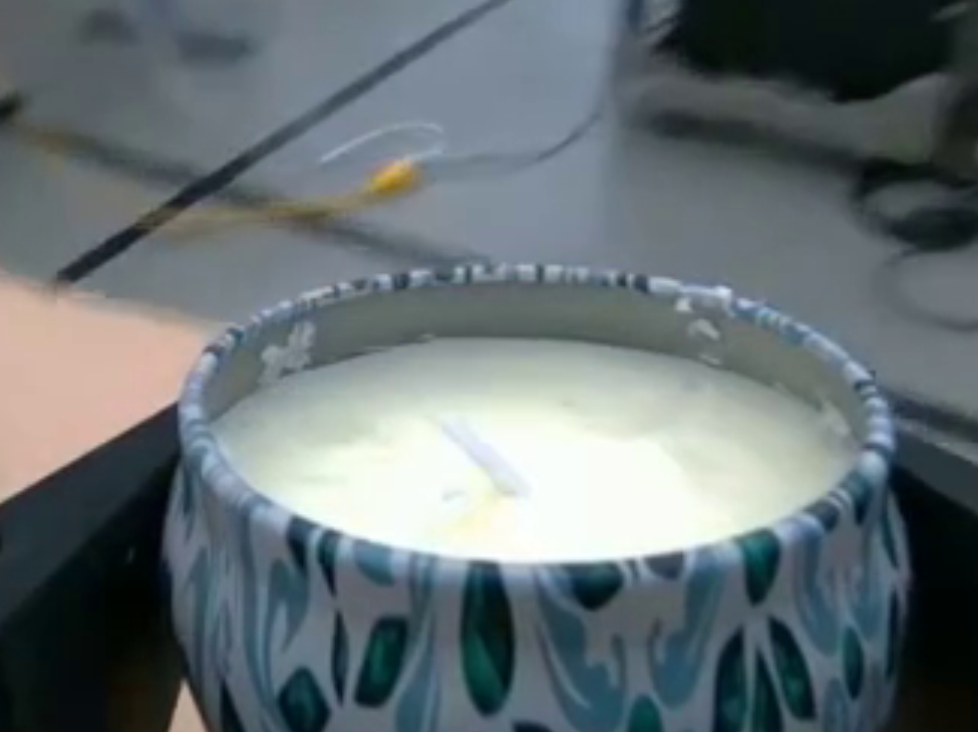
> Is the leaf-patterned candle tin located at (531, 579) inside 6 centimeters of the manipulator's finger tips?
yep
